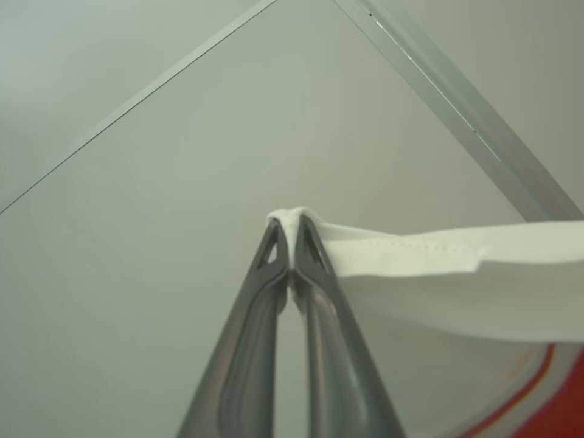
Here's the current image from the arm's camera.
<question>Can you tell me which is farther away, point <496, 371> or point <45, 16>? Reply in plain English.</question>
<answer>It's point <45, 16>.</answer>
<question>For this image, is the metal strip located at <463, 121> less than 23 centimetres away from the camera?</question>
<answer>no</answer>
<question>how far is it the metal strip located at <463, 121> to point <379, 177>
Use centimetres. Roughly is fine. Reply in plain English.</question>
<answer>~17 centimetres</answer>
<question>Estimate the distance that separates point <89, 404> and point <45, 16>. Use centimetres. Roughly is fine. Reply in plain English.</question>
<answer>Estimated: 78 centimetres.</answer>
